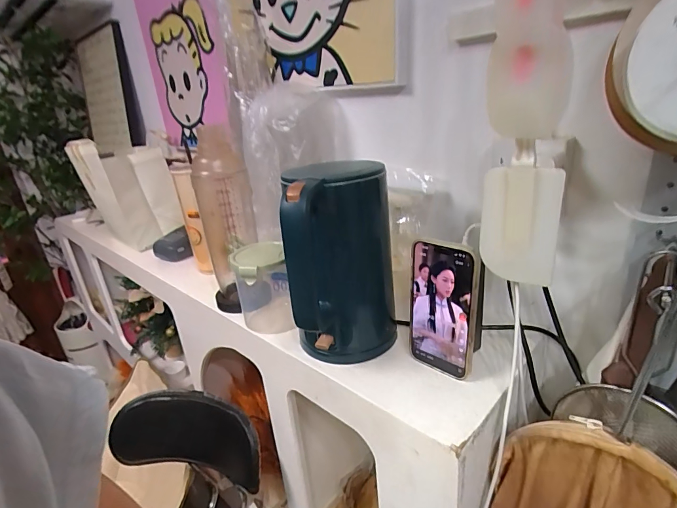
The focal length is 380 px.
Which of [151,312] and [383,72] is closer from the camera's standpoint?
[383,72]

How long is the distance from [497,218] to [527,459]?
10.67 inches

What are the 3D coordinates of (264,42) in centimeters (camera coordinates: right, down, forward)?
(-13.2, -38.1, 68.8)

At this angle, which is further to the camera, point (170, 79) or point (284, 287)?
point (170, 79)

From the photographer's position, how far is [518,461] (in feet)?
1.436

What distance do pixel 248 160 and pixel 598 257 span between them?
1.765 ft

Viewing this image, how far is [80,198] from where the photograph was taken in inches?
67.32

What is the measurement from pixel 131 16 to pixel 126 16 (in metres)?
0.026

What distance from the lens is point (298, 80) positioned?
2.122 feet

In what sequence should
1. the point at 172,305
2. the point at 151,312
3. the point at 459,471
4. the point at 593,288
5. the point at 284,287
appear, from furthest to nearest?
the point at 151,312, the point at 172,305, the point at 284,287, the point at 593,288, the point at 459,471

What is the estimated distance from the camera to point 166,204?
1038 mm

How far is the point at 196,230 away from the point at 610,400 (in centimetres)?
71.7

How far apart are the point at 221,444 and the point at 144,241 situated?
0.555 m

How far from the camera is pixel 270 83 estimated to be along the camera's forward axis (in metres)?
0.679

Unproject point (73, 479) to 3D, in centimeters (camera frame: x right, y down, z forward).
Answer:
(-13.5, 11.4, 19.4)

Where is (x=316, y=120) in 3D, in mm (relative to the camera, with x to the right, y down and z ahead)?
(-36, -216, 620)

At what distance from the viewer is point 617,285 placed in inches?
18.27

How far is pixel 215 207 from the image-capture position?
61.4 cm

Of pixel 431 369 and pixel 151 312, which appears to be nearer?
pixel 431 369

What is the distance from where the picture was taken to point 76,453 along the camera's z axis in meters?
0.197

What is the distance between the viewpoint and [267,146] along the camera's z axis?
2.158 ft

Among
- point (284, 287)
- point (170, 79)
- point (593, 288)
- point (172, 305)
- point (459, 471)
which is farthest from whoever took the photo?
point (170, 79)

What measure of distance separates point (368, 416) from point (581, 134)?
409 mm
